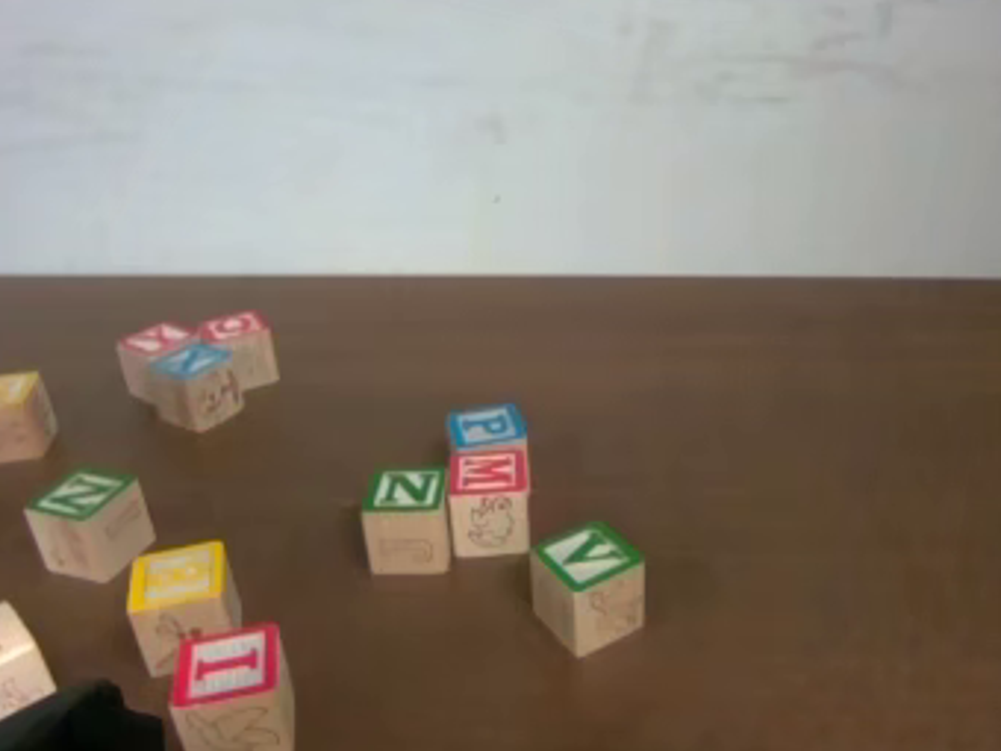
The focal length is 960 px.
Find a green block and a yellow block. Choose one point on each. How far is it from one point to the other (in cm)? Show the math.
Green block: at (410, 490), depth: about 37.2 cm
Yellow block: at (175, 572), depth: about 33.1 cm
Offset across the image: about 7.8 cm
Depth offset = 37.2 - 33.1 = 4.1 cm
Total distance = sqrt(offset across the image^2 + depth offset^2) = sqrt(7.8^2 + 4.1^2) = 8.8 cm
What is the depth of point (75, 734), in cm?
8.2
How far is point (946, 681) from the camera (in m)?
0.326
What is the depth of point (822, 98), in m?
0.579
